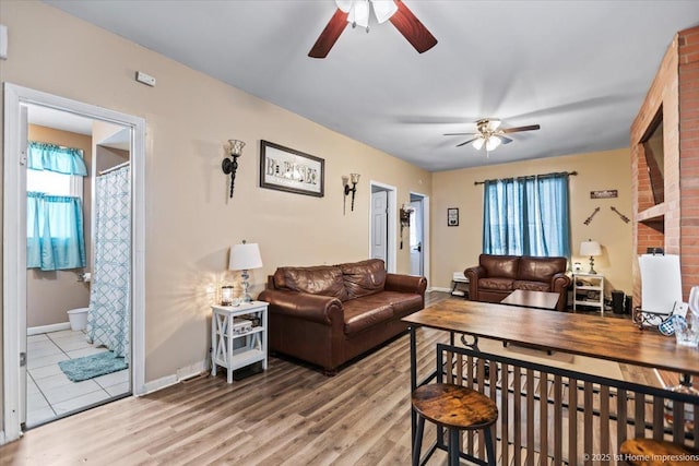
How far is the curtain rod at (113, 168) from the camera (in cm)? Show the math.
Opposite edges: (97, 171), (130, 164)
True size ≈ 35.8 cm
Apparent size = √((130 − 97)² + (171 − 164)²) = 34 px
Focal length ≈ 320 px
Distance = focal length × true size ÷ apparent size = 320 × 35.8 ÷ 34 = 336.9 cm
